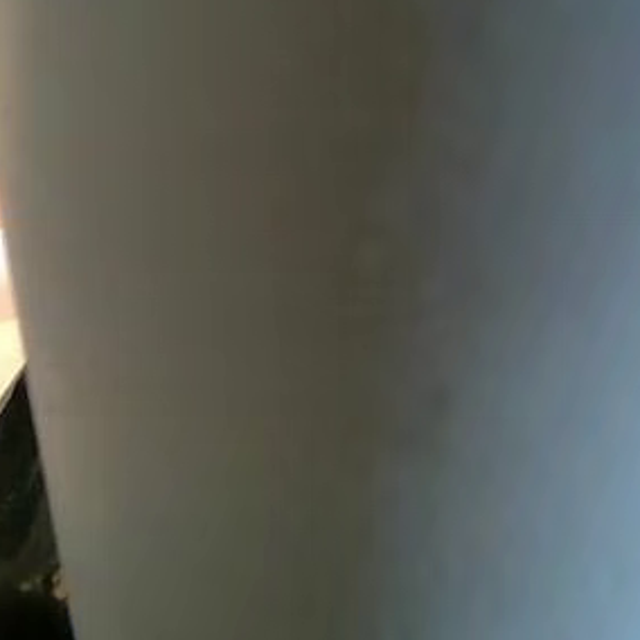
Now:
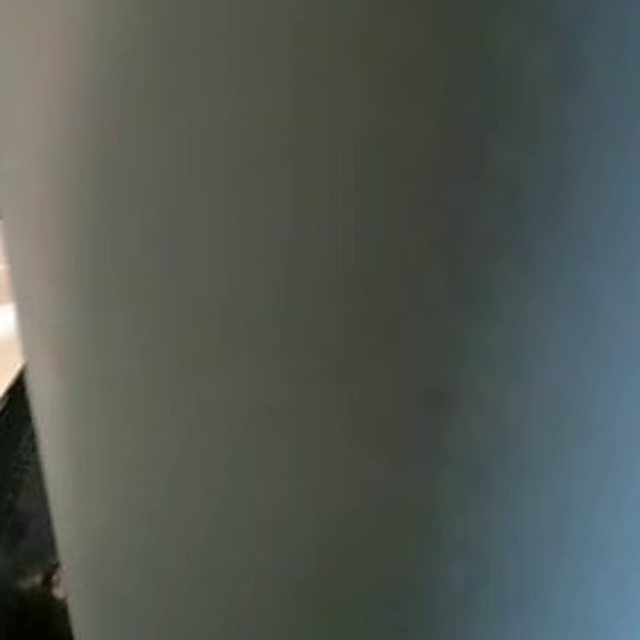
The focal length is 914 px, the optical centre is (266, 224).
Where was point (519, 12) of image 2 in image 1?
out of view
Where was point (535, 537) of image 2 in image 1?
out of view
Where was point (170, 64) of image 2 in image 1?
out of view
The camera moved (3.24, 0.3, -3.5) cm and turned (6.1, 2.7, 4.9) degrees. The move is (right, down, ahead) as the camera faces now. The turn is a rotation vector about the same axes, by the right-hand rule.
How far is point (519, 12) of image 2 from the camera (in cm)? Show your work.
Match in image 1: out of view, so can't triangulate
Estimated depth ≈ 4.1 cm
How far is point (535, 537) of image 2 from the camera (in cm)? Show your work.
Match in image 1: out of view, so can't triangulate
Estimated depth ≈ 5.2 cm
